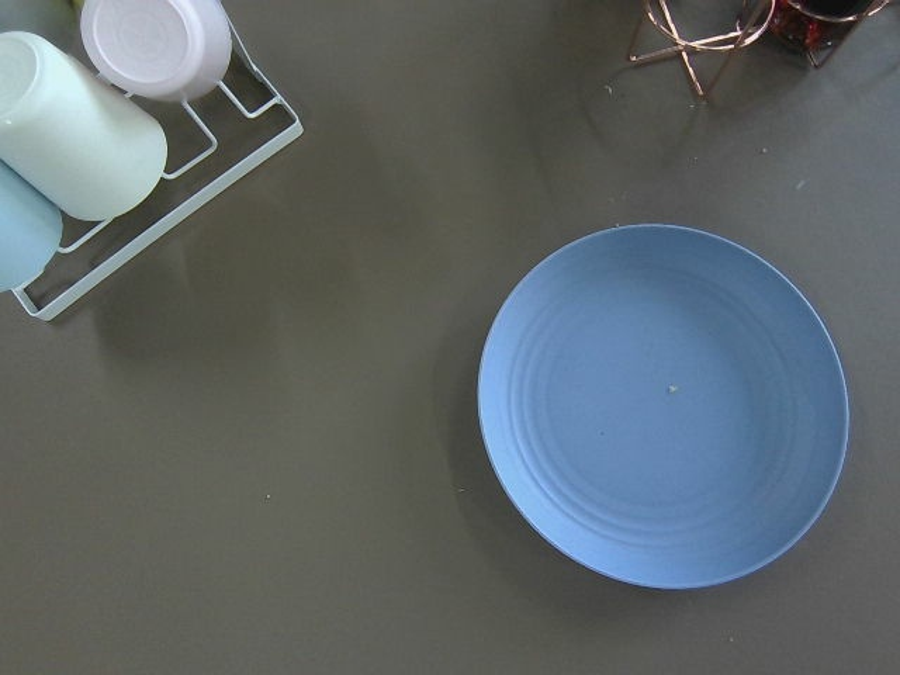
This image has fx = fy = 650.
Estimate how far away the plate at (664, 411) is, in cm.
38.6
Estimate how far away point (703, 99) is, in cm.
47.6
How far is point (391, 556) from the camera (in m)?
0.41
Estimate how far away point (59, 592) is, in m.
0.41
